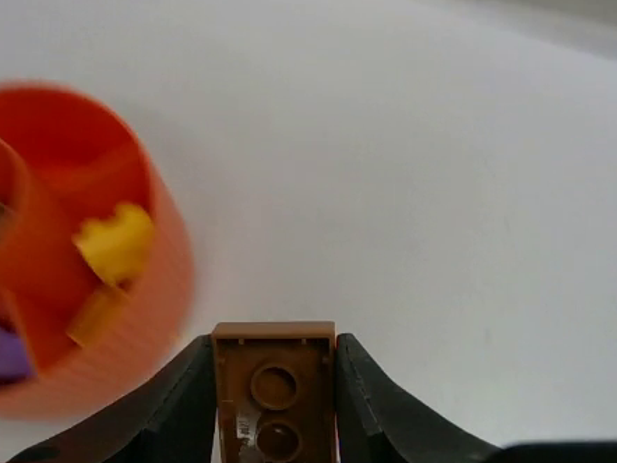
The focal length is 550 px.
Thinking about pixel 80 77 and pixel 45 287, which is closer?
pixel 45 287

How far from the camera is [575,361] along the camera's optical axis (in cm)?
28.3

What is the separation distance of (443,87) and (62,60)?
0.860 feet

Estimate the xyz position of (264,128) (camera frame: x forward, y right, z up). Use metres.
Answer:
(0.356, -0.028, 0.065)

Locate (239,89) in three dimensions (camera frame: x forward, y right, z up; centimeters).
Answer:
(37.1, -4.6, 9.3)

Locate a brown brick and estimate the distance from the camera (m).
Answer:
(277, 453), 0.141 m

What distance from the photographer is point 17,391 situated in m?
0.195

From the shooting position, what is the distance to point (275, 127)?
35.6 cm

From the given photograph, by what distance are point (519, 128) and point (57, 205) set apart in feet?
0.877

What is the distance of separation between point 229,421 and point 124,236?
11.6cm

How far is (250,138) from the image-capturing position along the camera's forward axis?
35.3 cm

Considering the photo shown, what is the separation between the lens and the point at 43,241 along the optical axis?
0.218 metres

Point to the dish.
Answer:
(150, 340)

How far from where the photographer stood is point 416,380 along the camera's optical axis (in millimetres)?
283

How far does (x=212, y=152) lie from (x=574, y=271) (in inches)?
8.79

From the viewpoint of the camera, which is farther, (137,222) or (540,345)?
(540,345)

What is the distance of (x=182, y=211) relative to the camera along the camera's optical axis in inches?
13.14

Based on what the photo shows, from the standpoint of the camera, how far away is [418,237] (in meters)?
0.318

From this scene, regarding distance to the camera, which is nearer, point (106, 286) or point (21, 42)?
point (106, 286)
